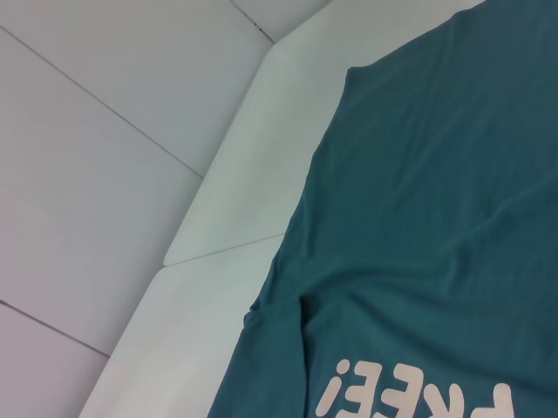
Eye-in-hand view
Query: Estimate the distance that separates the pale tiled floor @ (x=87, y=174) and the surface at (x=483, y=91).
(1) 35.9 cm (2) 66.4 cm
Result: 2
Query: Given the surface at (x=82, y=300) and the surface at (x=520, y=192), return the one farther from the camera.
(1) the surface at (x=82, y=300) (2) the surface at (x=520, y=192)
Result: 1
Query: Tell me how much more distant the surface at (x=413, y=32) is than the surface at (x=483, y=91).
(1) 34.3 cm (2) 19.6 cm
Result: 2
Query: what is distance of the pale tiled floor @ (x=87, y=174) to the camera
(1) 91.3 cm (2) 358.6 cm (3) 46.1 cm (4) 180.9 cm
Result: 1
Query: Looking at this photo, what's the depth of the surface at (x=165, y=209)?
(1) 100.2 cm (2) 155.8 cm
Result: 1
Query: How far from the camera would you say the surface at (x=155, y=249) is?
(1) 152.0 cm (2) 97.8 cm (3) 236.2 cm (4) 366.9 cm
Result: 2
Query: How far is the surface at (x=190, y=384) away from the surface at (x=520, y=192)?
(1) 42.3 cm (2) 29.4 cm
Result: 1
